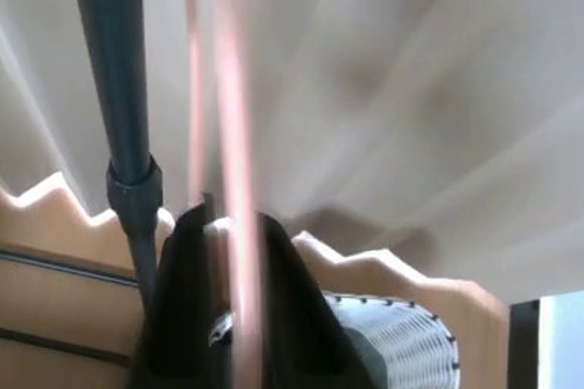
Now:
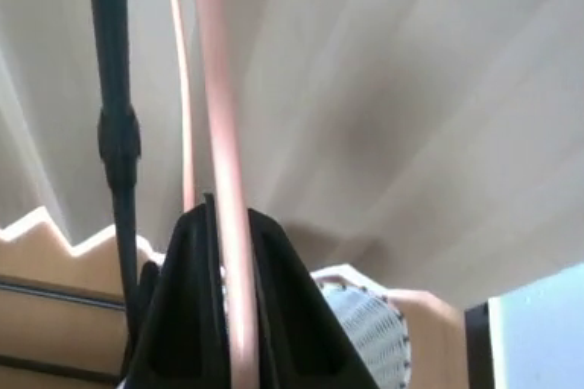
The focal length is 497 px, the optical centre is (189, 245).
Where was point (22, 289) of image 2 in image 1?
[36, 262]
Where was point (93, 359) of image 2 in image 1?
[109, 338]
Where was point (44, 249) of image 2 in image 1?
[60, 218]
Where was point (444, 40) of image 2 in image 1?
[555, 23]
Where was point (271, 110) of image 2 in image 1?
[321, 94]
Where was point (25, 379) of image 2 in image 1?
[39, 356]
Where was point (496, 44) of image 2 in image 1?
out of view
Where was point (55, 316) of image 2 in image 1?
[71, 292]
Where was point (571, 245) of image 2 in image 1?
out of view
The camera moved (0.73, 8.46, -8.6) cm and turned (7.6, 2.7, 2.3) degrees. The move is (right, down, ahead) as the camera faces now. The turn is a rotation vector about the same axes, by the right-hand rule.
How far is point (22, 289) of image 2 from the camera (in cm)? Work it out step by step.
Match in image 1: (36, 262)
Lens distortion: small
With the camera's turn undone = (36, 262) rotated by (-7.6, -2.7, -2.3) degrees = (10, 336)
Parallax in y = 336 − 289 = 47 px
Pixels from centre = 336 − 245 = 91 px
Depth = (focal length × move down − pixels from centre × move ahead) ÷ parallax = (497 × 8.46 − 91 × (-8.6)) ÷ 47 = (4204.62 − (-782.6)) ÷ 47 = 4987.22 ÷ 47 = 106.1 cm
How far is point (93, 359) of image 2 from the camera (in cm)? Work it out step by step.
Match in image 1: (109, 338)
Lens distortion: small
With the camera's turn undone = (109, 338) rotated by (-7.6, -2.7, -2.3) degrees = (87, 413)
Parallax in y = 413 − 359 = 54 px
Pixels from centre = 413 − 245 = 168 px
Depth = (focal length × move down − pixels from centre × move ahead) ÷ parallax = (497 × 8.46 − 168 × (-8.6)) ÷ 54 = (4204.62 − (-1444.8)) ÷ 54 = 5649.42 ÷ 54 = 104.6 cm
